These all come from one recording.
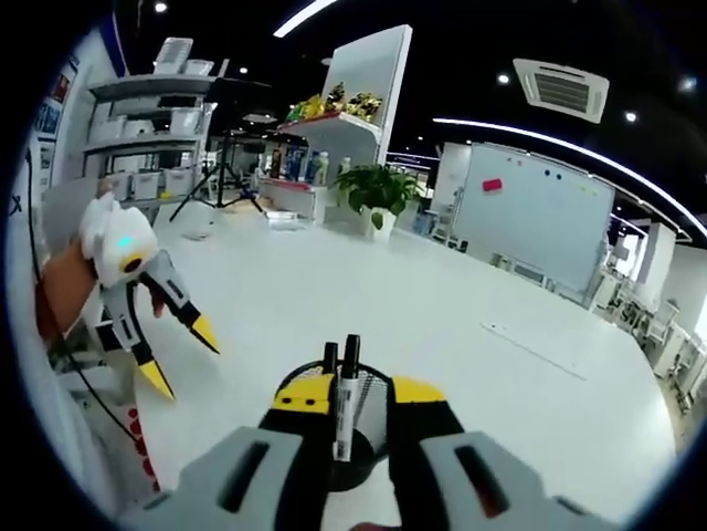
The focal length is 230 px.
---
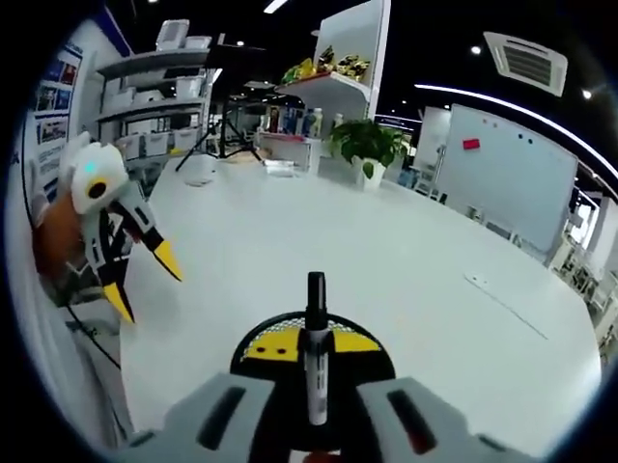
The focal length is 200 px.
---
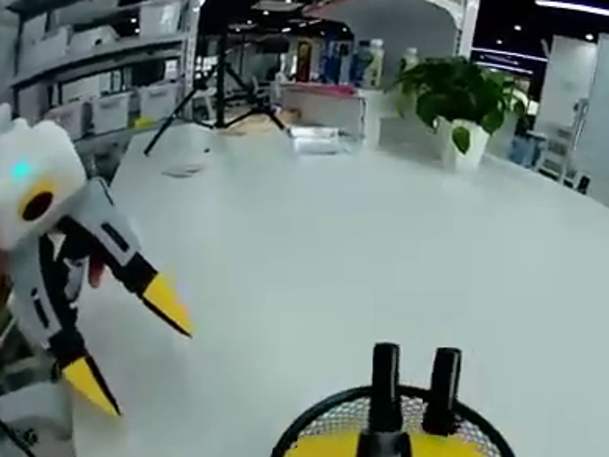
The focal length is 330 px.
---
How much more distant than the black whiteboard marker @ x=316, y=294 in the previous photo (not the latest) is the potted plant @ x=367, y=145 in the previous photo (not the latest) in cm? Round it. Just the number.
63
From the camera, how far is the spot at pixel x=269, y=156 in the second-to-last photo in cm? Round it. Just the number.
122
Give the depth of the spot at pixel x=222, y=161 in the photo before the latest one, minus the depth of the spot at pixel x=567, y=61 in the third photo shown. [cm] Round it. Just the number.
-220
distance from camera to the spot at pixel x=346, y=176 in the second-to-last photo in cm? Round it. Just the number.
101
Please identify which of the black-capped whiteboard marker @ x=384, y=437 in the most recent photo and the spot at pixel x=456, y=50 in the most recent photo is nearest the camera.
black-capped whiteboard marker @ x=384, y=437 in the most recent photo
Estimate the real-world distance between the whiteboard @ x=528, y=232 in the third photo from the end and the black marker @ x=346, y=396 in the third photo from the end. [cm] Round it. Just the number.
125
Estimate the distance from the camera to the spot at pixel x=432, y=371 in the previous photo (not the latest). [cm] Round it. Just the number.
16
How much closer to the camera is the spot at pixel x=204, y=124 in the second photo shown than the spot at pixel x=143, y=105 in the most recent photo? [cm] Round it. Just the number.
33
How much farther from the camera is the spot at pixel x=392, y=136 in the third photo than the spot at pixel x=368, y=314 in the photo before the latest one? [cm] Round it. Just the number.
77
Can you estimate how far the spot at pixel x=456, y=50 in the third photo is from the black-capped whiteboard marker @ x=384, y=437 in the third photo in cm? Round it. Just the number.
117
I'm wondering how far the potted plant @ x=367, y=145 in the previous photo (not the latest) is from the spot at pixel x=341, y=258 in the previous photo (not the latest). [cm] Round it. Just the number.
58
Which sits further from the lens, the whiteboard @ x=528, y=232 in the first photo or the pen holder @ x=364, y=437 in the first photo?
whiteboard
